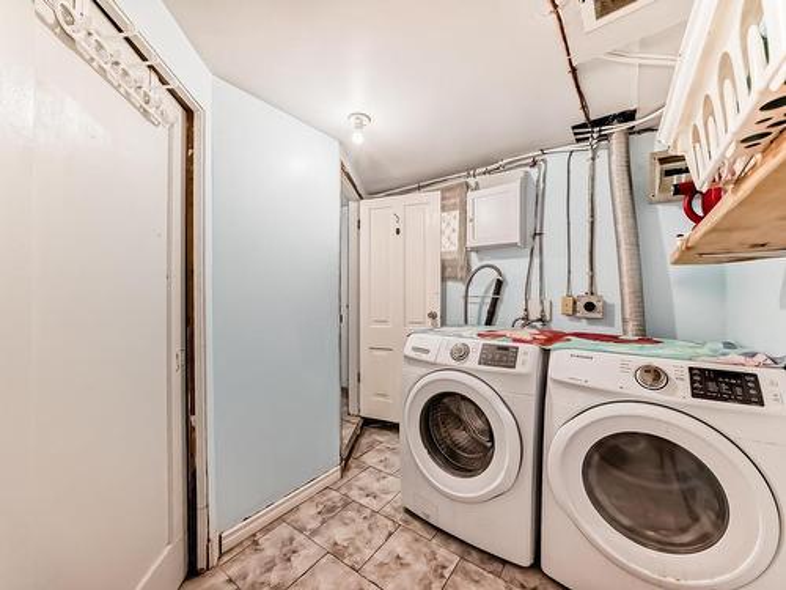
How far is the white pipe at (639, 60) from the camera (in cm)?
124.7
